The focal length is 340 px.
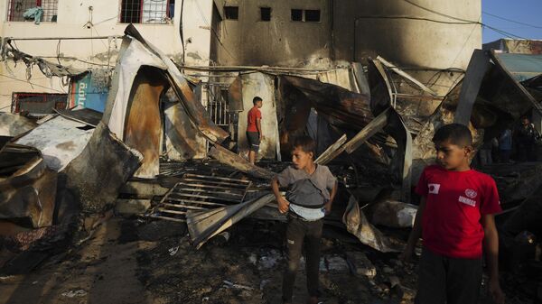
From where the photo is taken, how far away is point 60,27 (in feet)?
44.5

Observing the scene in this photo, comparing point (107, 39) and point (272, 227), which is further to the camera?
point (107, 39)

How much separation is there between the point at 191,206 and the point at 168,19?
10.9m

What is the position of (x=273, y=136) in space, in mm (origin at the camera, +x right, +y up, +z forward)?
(65, 441, 9719)

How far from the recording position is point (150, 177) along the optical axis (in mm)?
6246

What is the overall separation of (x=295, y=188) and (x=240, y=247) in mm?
1775

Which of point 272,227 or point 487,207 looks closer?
point 487,207

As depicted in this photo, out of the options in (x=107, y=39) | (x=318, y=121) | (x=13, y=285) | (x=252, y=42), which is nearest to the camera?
(x=13, y=285)

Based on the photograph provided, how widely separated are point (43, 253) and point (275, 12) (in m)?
14.5

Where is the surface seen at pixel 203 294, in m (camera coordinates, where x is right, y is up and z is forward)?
(-0.65, -1.37, 3.24)

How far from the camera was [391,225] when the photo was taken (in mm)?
4445

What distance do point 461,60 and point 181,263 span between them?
650 inches

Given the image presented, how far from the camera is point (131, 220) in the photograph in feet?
16.9

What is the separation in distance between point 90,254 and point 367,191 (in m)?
3.96

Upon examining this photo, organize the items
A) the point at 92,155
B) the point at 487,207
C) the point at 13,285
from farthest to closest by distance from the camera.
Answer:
the point at 92,155 > the point at 13,285 > the point at 487,207

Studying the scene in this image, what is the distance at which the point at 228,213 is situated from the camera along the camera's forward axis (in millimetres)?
4367

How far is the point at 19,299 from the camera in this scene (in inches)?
119

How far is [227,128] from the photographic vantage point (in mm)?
11031

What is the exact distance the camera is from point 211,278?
3545mm

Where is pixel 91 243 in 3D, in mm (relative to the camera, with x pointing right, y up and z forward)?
(-2336, -1189, 4406)

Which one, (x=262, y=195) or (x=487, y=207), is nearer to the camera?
(x=487, y=207)

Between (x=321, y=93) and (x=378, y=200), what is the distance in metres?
3.68

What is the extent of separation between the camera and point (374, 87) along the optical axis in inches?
247
